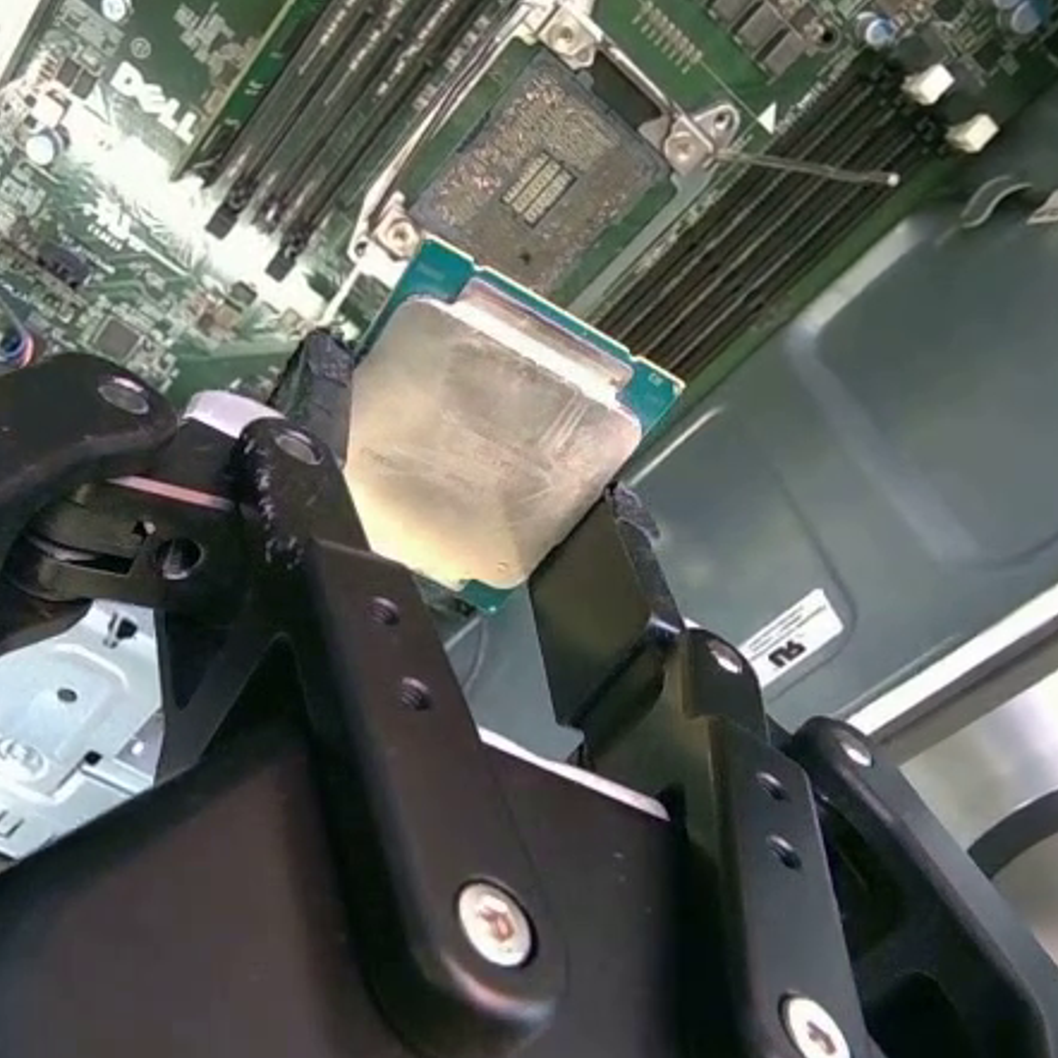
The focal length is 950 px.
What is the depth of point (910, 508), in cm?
22.5
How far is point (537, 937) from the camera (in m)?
0.063
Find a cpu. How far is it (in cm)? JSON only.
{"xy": [487, 439], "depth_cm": 14.2}
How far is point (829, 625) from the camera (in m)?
0.225
